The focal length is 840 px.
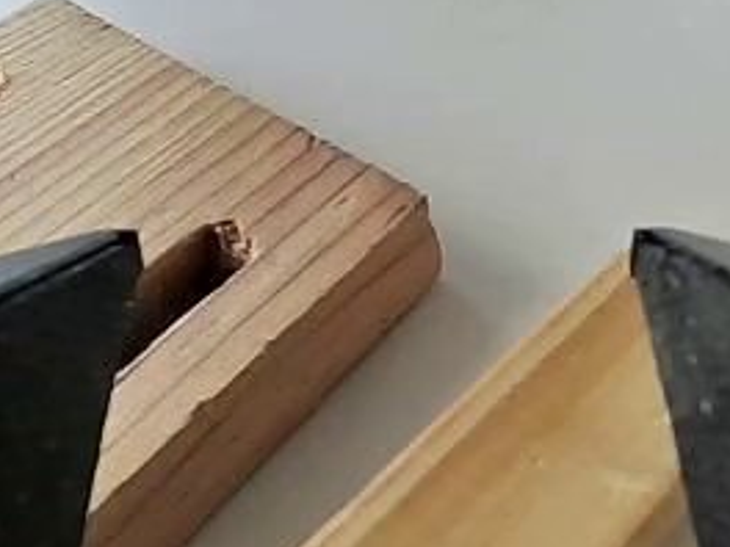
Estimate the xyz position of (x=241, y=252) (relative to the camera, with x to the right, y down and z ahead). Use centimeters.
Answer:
(-2.3, -0.4, 16.0)

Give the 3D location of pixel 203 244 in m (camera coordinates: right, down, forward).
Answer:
(-0.031, -0.006, 0.164)

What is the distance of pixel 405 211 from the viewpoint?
15.9cm

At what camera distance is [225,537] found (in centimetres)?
14.5

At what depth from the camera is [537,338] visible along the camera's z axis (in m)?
0.147

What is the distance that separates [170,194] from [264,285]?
3.3 centimetres

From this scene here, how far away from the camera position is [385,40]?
236 mm

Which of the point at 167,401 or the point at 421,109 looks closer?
the point at 167,401

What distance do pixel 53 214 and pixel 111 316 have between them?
0.081m

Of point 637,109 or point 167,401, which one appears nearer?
point 167,401

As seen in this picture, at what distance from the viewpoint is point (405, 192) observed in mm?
162

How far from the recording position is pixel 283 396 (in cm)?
15.0

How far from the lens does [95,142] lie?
0.597 ft

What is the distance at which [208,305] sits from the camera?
0.491 ft

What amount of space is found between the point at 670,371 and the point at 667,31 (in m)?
0.162

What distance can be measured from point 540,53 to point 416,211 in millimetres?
89

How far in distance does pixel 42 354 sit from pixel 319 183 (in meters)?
0.092

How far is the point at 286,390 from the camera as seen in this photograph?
0.151 m

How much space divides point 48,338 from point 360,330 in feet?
0.272

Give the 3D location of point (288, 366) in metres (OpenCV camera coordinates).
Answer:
(-0.013, 0.016, 0.149)

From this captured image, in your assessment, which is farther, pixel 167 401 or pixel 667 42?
pixel 667 42
